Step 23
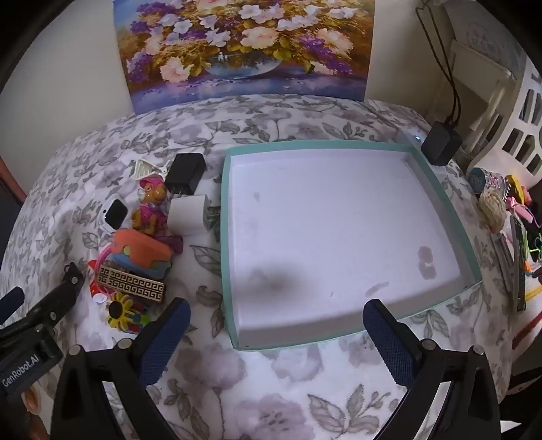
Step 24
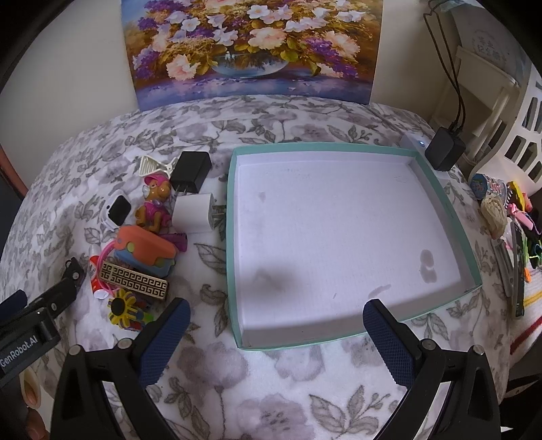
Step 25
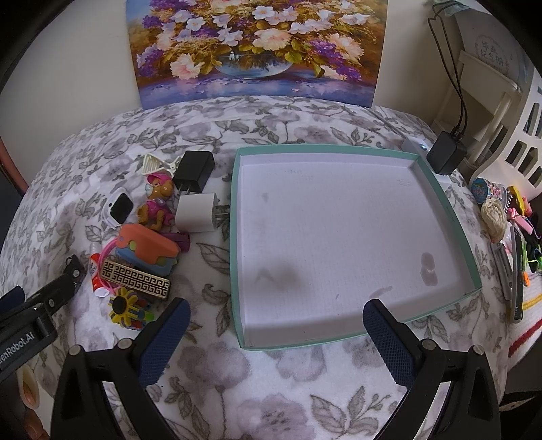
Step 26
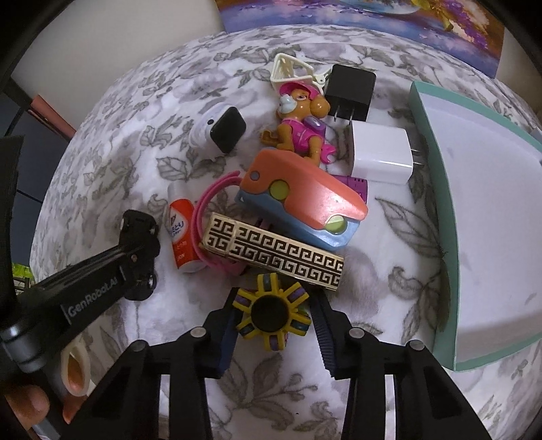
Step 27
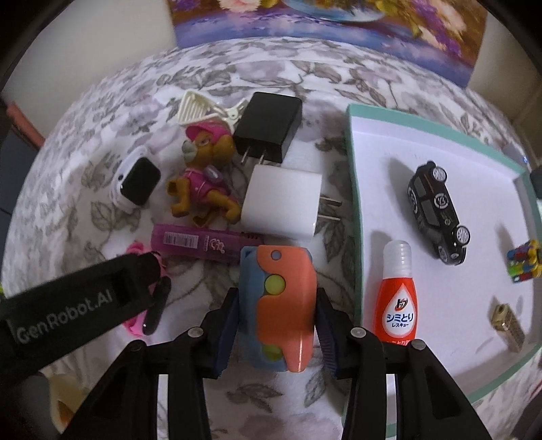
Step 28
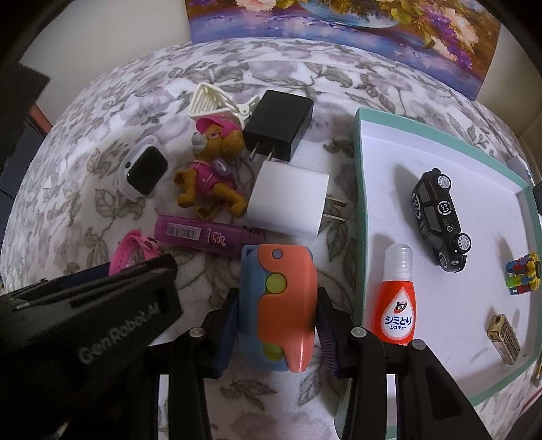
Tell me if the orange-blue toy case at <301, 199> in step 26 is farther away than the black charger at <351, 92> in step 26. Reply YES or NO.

NO

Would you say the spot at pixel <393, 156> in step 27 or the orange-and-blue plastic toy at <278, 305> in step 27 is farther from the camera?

the spot at pixel <393, 156> in step 27

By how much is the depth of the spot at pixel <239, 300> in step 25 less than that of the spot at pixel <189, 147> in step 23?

10.3 cm

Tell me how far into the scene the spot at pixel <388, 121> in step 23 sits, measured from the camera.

33.7 cm

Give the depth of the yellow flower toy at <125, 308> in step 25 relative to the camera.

14.1 cm

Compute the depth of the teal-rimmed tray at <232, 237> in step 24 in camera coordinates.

19.3 cm

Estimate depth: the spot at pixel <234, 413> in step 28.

10.1 cm

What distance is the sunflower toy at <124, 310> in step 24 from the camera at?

14.1 cm

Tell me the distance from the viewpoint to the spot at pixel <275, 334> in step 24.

17.2 cm

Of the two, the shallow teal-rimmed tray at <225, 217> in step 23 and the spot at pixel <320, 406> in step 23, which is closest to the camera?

the spot at pixel <320, 406> in step 23

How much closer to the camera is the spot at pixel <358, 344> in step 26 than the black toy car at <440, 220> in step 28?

3.3 cm

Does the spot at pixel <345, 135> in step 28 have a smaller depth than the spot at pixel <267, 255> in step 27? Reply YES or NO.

NO

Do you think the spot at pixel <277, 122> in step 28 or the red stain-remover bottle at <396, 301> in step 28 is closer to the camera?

the red stain-remover bottle at <396, 301> in step 28

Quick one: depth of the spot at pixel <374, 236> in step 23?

21.5 cm

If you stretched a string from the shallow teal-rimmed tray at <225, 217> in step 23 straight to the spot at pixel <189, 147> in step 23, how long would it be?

17.2 cm

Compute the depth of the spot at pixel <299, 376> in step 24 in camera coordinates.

15.5 cm

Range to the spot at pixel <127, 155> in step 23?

28.6 cm

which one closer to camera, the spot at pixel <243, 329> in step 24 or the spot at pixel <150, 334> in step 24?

the spot at pixel <150, 334> in step 24

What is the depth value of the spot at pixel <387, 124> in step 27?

13.8 cm

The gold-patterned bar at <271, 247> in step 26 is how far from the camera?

10.9 cm

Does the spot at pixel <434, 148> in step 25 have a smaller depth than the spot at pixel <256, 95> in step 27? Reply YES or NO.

NO

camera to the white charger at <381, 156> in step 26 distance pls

11.2 cm

